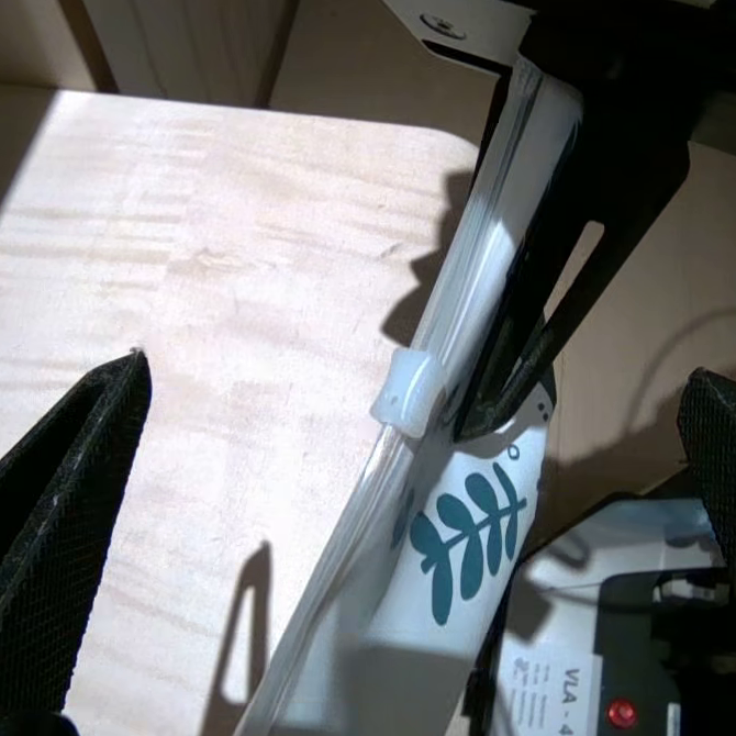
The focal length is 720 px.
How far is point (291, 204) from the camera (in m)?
0.301
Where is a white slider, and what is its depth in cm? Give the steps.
Pixel: (411, 392)
Edge pixels: (395, 428), (428, 352)
Size in the image = √((428 - 395)² + (428 - 352)²) = 83 px
Real size ≈ 1.3 cm
Depth = focal length × real size / size in the image = 720 × 1.3 / 83 = 11.3 cm
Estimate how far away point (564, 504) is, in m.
0.984
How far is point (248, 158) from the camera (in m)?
0.313
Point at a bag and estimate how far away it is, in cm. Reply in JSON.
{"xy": [468, 528], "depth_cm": 15.2}
